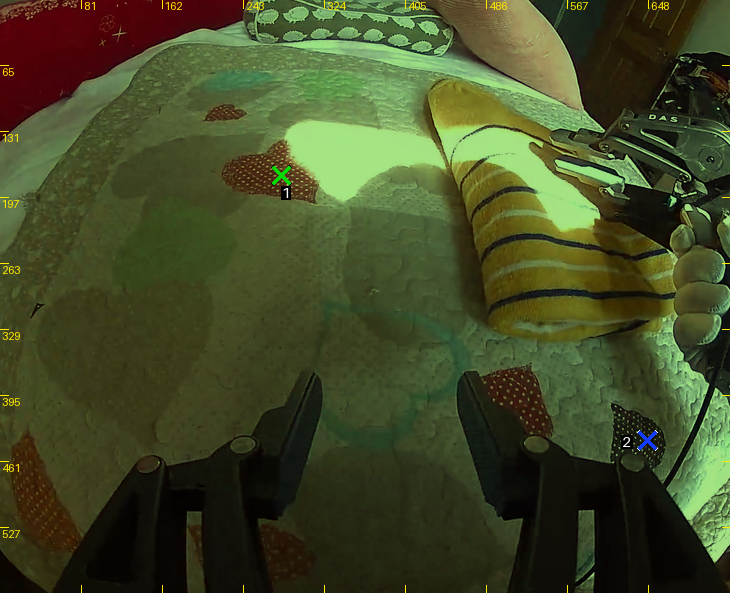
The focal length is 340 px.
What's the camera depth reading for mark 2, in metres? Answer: 0.169 m
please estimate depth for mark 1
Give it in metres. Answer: 0.264 m
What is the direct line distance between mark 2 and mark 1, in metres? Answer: 0.366 m
